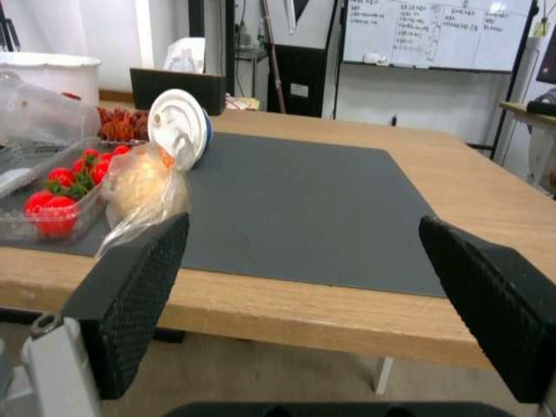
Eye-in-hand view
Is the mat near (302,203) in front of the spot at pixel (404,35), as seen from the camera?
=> Yes
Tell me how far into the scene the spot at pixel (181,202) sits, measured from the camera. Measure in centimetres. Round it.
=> Estimated at 29 centimetres.
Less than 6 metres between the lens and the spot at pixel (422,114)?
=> Yes
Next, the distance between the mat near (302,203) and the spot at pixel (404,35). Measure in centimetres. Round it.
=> Somewhere around 240 centimetres.
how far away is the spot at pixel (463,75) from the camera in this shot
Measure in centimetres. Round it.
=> It's 260 centimetres away.
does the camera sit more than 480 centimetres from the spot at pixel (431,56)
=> No
